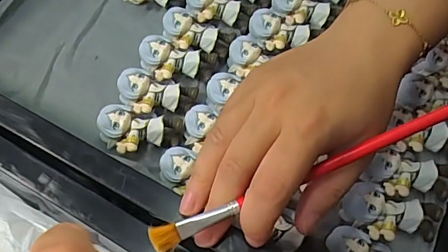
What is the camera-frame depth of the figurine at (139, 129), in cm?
33.5
